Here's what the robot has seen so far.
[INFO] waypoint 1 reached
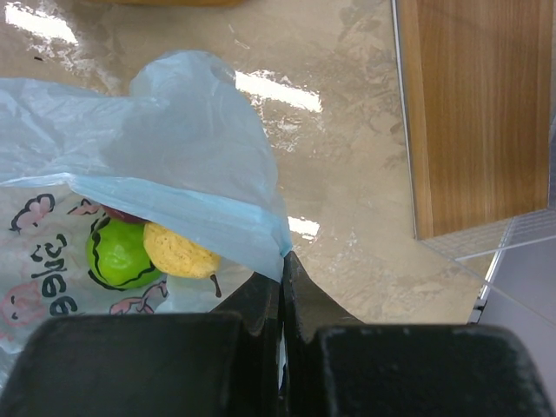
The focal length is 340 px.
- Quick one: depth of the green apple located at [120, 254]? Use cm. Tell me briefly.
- Approximately 31.1 cm.
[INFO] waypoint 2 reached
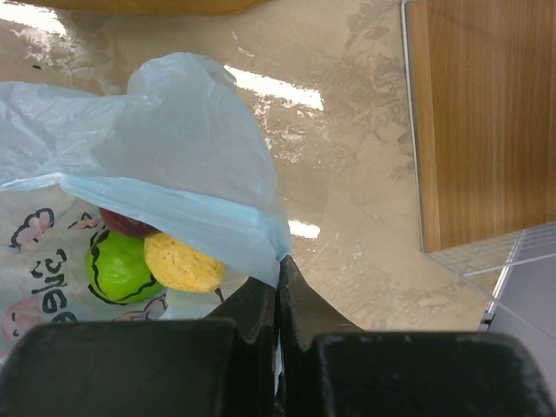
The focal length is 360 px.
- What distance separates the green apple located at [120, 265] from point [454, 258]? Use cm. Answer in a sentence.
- It's about 40.3 cm.
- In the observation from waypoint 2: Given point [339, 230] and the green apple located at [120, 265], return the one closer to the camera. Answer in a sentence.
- Pretty sure it's the green apple located at [120, 265].
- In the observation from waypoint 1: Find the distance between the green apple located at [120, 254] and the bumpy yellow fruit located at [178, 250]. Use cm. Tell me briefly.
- About 6.6 cm apart.
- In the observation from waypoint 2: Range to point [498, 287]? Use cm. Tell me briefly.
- Somewhere near 49.3 cm.
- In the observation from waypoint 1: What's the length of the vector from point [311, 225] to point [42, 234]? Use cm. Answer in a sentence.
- That's roughly 27.8 cm.
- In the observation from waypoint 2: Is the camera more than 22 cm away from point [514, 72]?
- Yes
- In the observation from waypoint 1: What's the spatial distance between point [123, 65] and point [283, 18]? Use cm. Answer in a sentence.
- My estimate is 17.7 cm.
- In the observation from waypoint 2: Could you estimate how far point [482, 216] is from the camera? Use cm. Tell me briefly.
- 44.9 cm.
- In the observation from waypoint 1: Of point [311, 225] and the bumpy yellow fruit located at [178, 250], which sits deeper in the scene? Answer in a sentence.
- That would be point [311, 225].
